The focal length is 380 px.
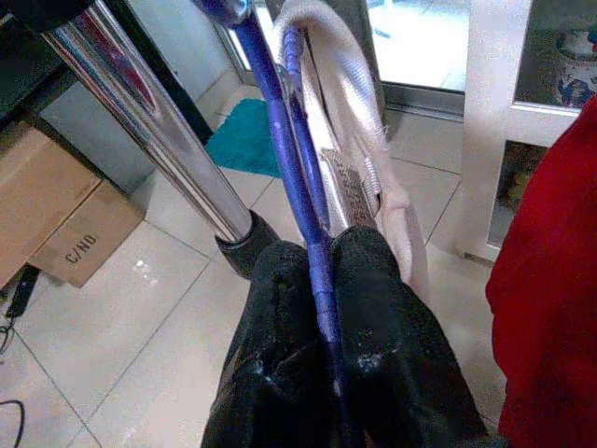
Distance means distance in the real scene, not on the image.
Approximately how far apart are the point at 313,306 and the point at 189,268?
1.01m

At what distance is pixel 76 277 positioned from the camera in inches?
42.62

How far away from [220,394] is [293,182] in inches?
1.71

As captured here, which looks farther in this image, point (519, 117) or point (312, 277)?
point (519, 117)

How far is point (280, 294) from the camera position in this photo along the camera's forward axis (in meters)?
0.07

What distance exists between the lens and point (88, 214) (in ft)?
3.48

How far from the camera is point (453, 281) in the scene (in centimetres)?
81.2

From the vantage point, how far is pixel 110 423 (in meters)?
0.84

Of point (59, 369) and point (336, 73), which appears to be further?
point (59, 369)

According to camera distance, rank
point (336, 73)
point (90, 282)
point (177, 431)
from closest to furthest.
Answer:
point (336, 73) < point (177, 431) < point (90, 282)

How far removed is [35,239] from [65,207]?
0.11 m

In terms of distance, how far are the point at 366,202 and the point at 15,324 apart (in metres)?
1.19

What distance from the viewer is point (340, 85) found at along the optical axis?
0.15 meters

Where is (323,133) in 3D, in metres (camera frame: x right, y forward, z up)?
(0.009, 0.136, 0.030)

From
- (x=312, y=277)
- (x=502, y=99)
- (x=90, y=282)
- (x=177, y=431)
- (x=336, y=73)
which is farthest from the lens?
(x=90, y=282)

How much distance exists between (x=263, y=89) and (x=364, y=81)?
0.262 ft

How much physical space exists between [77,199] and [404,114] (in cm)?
94.9

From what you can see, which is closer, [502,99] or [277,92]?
[277,92]

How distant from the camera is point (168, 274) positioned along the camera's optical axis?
1026 mm

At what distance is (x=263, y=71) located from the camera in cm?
7.3

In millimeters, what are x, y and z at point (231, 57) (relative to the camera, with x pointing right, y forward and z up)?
(-264, 1479, 627)

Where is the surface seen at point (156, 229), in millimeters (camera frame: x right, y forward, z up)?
(-423, 1119, -33)

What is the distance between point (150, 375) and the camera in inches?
34.83
